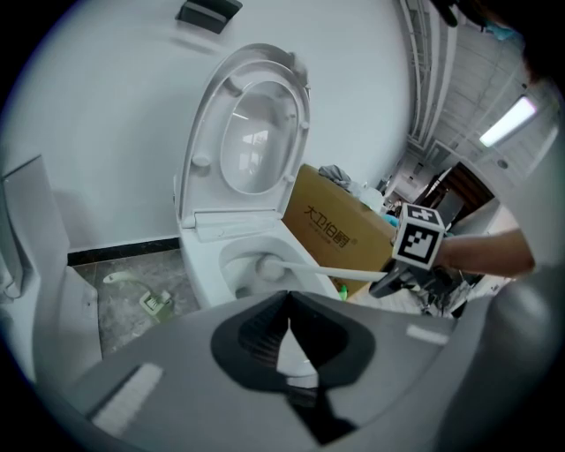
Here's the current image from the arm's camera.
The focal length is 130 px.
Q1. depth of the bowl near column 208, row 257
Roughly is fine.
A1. 30 cm

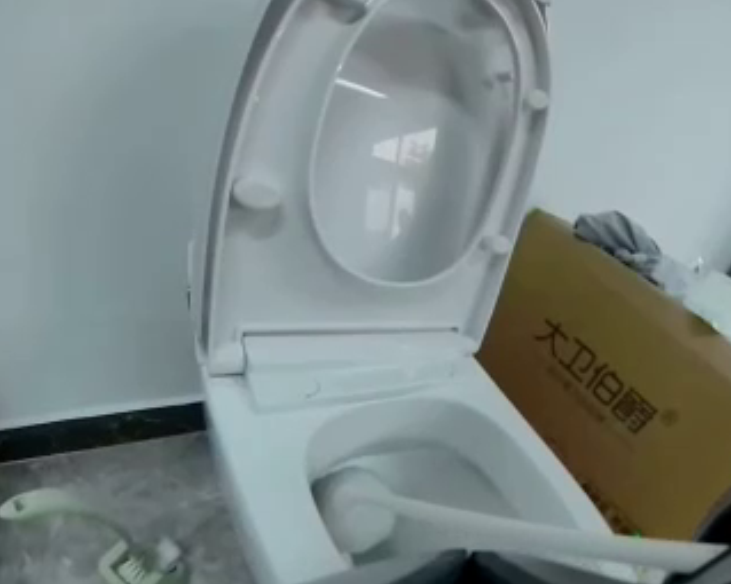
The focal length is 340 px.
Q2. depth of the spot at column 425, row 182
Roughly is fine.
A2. 45 cm

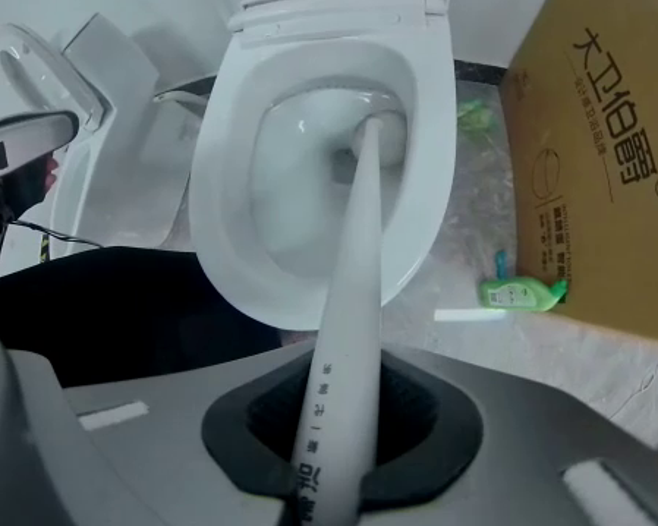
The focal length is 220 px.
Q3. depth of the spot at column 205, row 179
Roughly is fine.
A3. 27 cm

